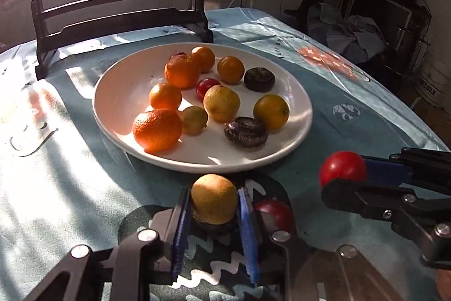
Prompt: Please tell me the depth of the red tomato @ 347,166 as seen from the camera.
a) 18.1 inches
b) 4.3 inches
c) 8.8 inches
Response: b

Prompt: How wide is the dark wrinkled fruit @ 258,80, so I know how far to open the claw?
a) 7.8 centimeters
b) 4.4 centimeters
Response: b

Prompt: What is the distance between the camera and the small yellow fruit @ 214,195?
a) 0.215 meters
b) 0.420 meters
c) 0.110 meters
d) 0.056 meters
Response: c

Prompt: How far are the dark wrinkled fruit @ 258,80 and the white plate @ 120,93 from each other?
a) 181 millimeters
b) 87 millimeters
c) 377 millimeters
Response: a

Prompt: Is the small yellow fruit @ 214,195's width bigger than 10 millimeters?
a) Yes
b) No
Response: a

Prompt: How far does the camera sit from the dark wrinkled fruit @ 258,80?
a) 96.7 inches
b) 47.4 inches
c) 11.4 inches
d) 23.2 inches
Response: c

